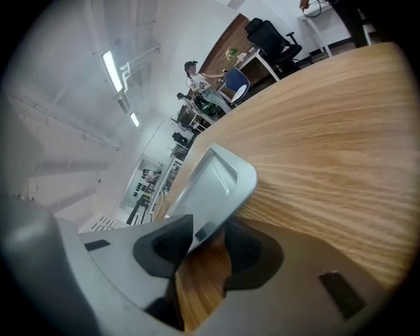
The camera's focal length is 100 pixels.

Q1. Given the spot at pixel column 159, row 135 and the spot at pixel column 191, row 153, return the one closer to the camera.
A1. It's the spot at pixel column 191, row 153.

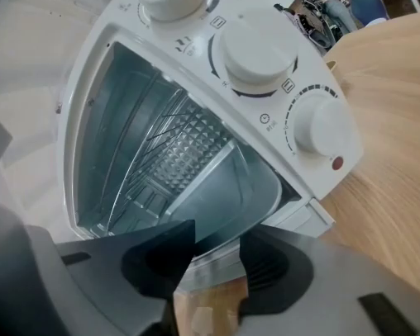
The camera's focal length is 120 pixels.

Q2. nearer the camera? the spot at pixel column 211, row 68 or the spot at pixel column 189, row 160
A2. The spot at pixel column 211, row 68, I think.

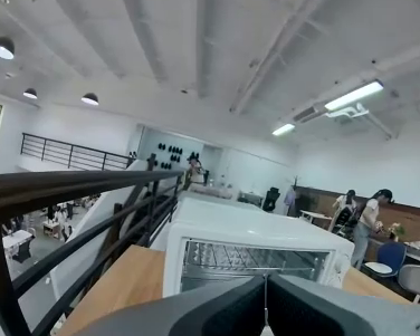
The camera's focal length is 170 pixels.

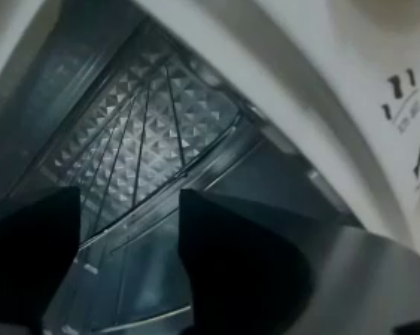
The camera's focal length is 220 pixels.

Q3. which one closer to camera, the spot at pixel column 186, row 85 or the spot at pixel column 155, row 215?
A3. Should be the spot at pixel column 186, row 85.

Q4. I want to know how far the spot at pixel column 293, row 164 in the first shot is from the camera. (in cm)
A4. About 7 cm.

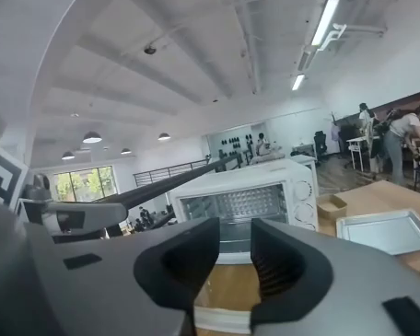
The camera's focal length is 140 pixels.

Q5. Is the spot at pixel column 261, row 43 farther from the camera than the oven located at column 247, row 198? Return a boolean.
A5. true

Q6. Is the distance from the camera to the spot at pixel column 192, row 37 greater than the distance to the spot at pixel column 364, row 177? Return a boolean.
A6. true

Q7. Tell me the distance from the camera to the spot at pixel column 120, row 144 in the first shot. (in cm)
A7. The depth is 412 cm.

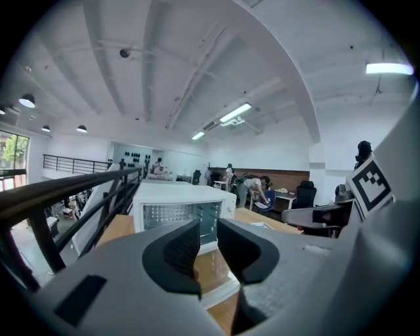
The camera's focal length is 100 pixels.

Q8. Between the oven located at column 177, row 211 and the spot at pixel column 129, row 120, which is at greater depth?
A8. The spot at pixel column 129, row 120 is deeper.

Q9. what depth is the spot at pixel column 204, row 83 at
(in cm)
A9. 225 cm, roughly.

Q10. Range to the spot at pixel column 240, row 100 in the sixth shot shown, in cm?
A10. Depth: 249 cm.

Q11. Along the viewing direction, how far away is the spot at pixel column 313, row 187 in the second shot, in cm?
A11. Roughly 9 cm.

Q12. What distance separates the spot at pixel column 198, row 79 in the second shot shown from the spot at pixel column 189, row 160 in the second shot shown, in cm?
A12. That's roughly 30 cm.

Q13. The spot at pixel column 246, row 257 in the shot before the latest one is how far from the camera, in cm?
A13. Approximately 39 cm.

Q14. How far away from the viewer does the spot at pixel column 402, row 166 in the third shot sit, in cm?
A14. That's 179 cm.

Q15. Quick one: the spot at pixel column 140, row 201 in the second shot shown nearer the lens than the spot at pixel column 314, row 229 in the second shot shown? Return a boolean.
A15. false

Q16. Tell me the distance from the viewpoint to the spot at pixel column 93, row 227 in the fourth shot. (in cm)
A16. The spot at pixel column 93, row 227 in the fourth shot sits about 37 cm away.

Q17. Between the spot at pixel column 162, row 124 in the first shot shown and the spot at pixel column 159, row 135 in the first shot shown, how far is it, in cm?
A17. That's roughly 60 cm.

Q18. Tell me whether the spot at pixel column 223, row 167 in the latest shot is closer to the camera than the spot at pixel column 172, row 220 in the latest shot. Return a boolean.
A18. false

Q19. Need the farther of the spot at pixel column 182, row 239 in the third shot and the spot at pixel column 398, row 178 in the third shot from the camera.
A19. The spot at pixel column 398, row 178 in the third shot is further away.

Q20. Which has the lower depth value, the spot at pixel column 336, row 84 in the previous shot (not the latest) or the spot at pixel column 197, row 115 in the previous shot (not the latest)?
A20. The spot at pixel column 336, row 84 in the previous shot (not the latest) is in front.

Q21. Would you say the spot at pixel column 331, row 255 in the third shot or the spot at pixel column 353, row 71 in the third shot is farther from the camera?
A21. The spot at pixel column 353, row 71 in the third shot is further away.

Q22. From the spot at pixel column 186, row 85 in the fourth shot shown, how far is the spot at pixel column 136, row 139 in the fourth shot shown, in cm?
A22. My estimate is 11 cm.

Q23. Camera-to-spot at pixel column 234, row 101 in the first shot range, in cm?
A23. That's 142 cm.

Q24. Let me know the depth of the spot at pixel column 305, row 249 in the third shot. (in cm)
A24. It's about 28 cm away.

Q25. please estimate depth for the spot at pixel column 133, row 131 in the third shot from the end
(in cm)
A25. Around 30 cm.

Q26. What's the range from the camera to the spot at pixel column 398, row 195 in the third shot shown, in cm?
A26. Close to 176 cm.

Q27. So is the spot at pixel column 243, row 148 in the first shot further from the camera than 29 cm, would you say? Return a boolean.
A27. false

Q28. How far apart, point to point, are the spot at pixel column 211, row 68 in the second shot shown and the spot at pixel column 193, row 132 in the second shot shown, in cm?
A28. Somewhere around 27 cm.

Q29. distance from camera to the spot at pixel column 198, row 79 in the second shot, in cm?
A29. 6 cm, roughly.

